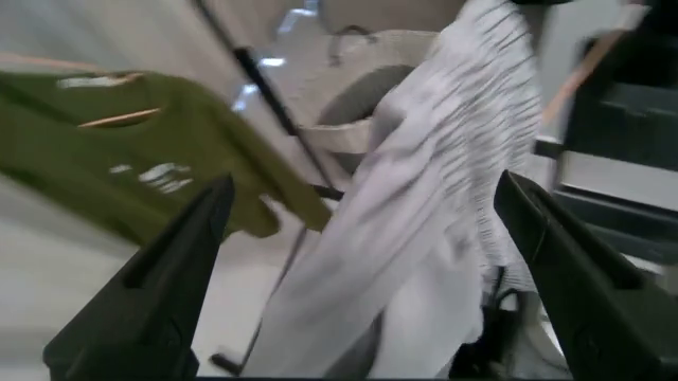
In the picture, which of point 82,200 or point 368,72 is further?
point 368,72

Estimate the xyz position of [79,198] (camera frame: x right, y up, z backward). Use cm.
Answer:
(-49.0, -1.1, -64.9)

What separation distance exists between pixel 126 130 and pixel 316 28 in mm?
1654

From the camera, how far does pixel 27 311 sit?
117.6 cm

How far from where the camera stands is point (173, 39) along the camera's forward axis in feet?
4.495

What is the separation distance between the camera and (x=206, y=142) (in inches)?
21.64

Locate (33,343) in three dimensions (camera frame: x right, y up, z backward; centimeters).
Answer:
(-105.2, -52.2, -117.9)

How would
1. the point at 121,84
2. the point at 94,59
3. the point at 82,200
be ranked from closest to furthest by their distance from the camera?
the point at 121,84 < the point at 82,200 < the point at 94,59

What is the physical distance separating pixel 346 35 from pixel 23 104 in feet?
3.015

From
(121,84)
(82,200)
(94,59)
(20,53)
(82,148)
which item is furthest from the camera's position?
(94,59)

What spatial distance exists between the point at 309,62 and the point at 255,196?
1.321 m

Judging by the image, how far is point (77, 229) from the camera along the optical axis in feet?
3.990

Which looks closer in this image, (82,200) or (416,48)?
(82,200)

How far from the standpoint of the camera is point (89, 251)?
1304 mm

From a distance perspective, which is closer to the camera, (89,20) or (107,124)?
(107,124)

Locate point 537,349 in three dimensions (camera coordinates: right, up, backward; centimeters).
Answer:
(22.7, -17.8, -38.5)

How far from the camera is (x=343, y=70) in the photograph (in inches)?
44.36

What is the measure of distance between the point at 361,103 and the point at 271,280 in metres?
0.757

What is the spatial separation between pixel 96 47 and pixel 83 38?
46mm

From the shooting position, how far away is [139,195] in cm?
65.8

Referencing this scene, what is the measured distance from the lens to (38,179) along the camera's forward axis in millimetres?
595

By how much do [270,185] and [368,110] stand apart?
739 mm

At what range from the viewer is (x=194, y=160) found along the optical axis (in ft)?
1.915
